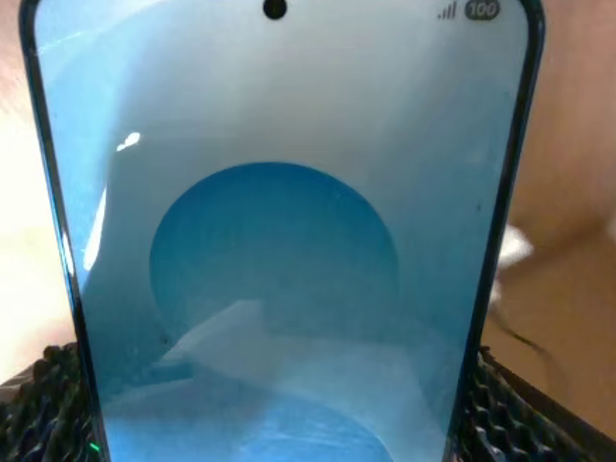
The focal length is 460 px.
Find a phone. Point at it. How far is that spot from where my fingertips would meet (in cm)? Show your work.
Where the fingertips would meet: pixel (279, 372), depth ≈ 9.5 cm
Phone: pixel (281, 104), depth ≈ 7.2 cm
Forward = object depth − fingertip depth = 7.2 − 9.5 = -2.3 cm
Right of the fingertips ≈ 0.0 cm
Down from the fingertips ≈ -5.0 cm
Total distance = √(forward² + right² + down²) = √((-2.3)² + 0.0² + (-5.0)²) = 5.5 cm
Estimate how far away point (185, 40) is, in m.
0.068
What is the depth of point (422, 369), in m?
0.089
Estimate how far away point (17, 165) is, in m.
0.189
